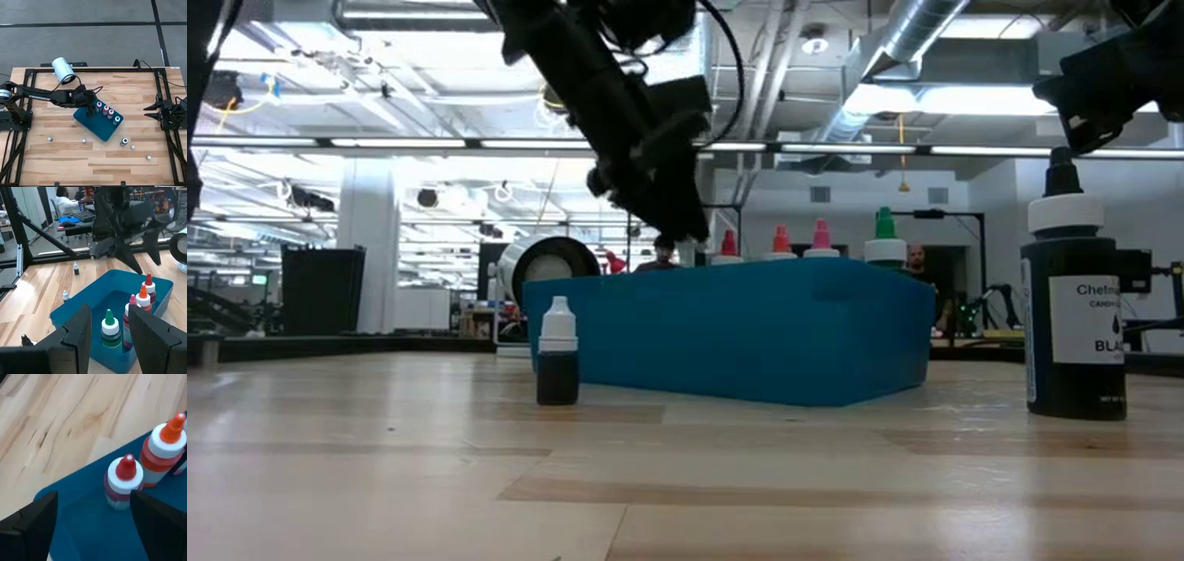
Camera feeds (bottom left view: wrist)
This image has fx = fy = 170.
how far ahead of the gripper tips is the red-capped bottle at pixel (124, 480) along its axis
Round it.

Approximately 2 cm.

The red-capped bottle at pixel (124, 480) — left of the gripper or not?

Nope.

